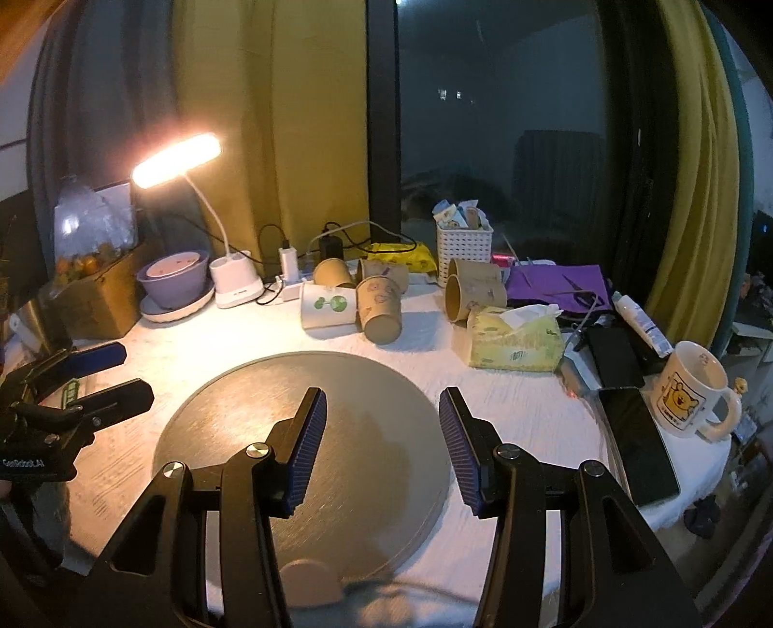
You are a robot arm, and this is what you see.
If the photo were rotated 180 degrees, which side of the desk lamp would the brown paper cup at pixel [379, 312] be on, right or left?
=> left
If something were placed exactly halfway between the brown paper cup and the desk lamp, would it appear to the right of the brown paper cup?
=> no
